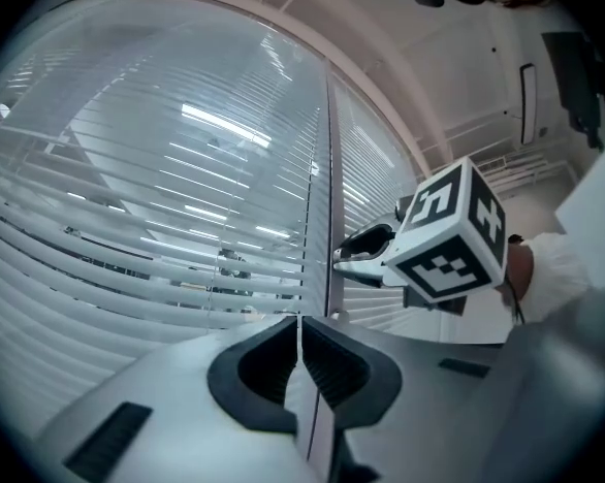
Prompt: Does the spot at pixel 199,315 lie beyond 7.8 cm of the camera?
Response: yes

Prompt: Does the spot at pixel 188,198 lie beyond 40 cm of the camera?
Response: no

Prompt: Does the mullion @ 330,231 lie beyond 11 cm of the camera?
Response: yes

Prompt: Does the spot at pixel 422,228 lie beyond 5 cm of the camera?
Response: yes

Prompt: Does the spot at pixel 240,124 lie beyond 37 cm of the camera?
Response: no

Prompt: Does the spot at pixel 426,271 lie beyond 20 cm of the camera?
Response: no

